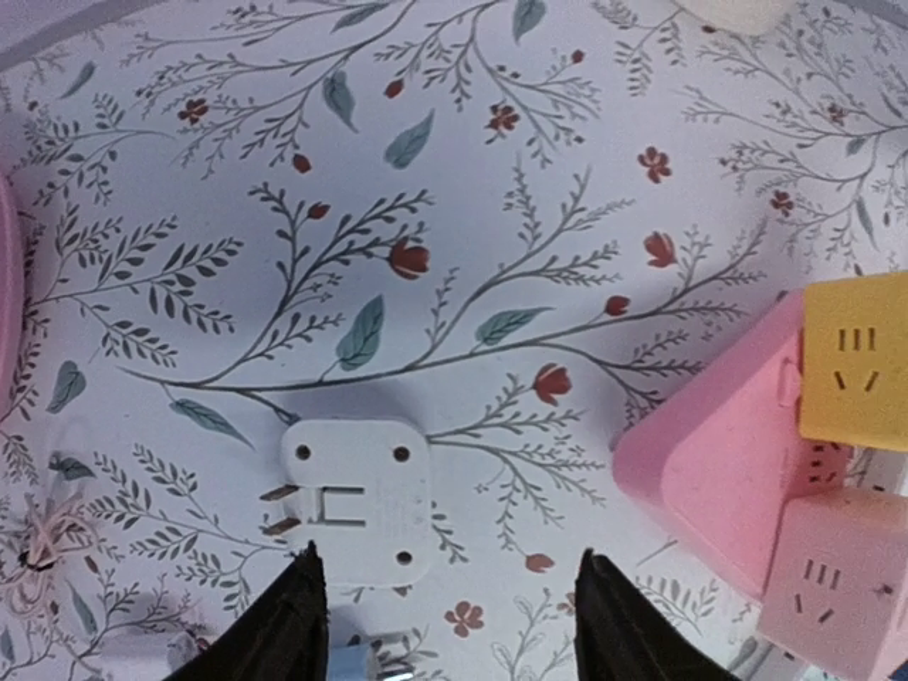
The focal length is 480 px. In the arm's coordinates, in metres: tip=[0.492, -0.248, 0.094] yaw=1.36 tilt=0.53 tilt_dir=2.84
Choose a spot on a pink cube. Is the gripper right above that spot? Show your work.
Pink cube: pixel (837, 595)
Spot straight below the gripper: (441, 486)
Gap right in the image ≈ 0.132 m
Gap up in the image ≈ -0.036 m
Image right, in the arm's axes = (cos(yaw), sin(yaw)) = (cos(1.36), sin(1.36)) = (0.209, 0.978)
Image up, in the arm's axes = (-sin(yaw), cos(yaw)) = (-0.978, 0.209)
Move = gap right · image right + gap up · image up = 0.132 · (0.209, 0.978) + (-0.036) · (-0.978, 0.209) = (0.063, 0.122) m
New position = tip + move = (0.492, -0.248) + (0.063, 0.122) = (0.555, -0.126) m
Length of the move = √(0.063² + 0.122²) = 0.137 m
Lined up (within 0.02 m)? 0.137 ≥ 0.02, so no
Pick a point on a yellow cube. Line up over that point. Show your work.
Yellow cube: pixel (856, 318)
Spot straight below the gripper: (441, 486)
Gap right in the image ≈ 0.141 m
Gap up in the image ≈ 0.059 m
Image right, in the arm's axes = (cos(yaw), sin(yaw)) = (cos(1.36), sin(1.36)) = (0.209, 0.978)
Image up, in the arm's axes = (-sin(yaw), cos(yaw)) = (-0.978, 0.209)
Move = gap right · image right + gap up · image up = 0.141 · (0.209, 0.978) + 0.059 · (-0.978, 0.209) = (-0.028, 0.150) m
New position = tip + move = (0.492, -0.248) + (-0.028, 0.150) = (0.464, -0.098) m
Length of the move = √((-0.028)² + 0.150²) = 0.153 m
Lined up already (within 0.02 m)? 0.153 ≥ 0.02, so no
